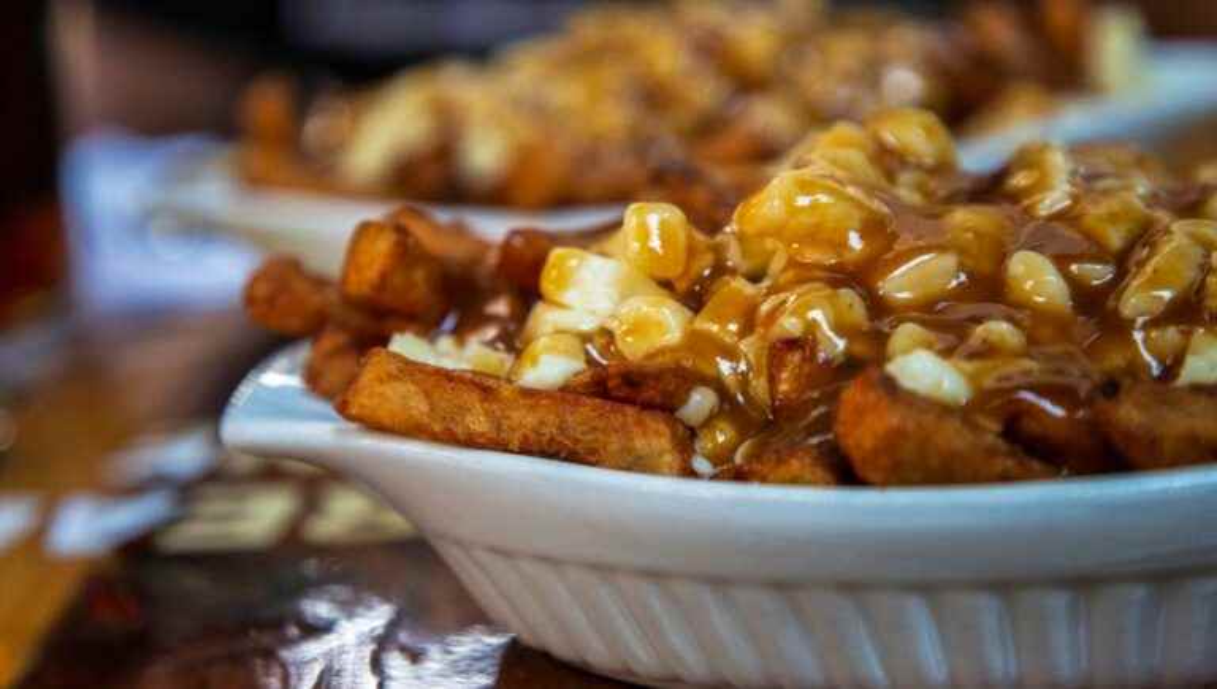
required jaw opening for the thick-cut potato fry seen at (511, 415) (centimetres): 1.2
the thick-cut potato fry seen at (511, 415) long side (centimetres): 6.3
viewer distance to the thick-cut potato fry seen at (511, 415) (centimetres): 45.5
